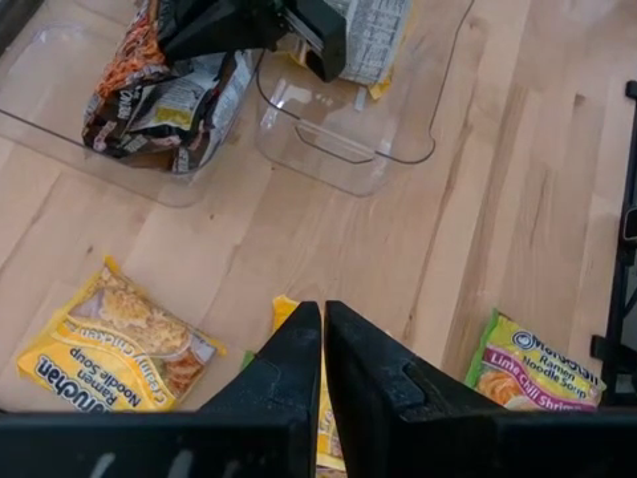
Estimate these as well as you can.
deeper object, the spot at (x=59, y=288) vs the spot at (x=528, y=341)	the spot at (x=528, y=341)
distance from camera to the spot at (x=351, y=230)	45.9 centimeters
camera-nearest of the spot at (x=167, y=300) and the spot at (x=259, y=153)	the spot at (x=167, y=300)
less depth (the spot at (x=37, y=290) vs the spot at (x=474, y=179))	the spot at (x=37, y=290)
